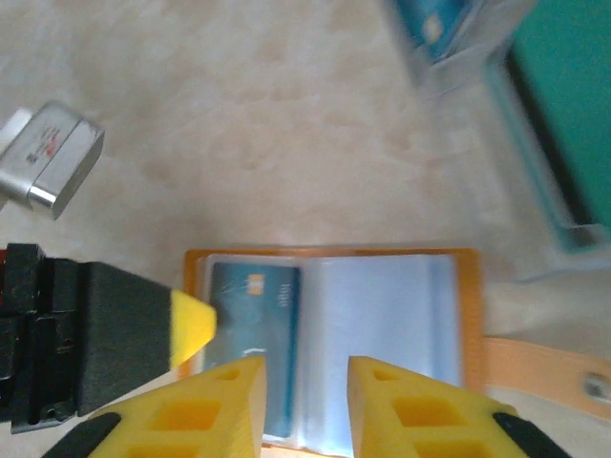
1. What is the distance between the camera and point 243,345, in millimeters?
approximately 200 mm
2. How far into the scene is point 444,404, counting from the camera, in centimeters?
approximately 6.9 cm
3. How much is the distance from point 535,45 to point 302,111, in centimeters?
approximately 11.8 cm
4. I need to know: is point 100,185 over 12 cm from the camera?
yes
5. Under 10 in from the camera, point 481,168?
yes
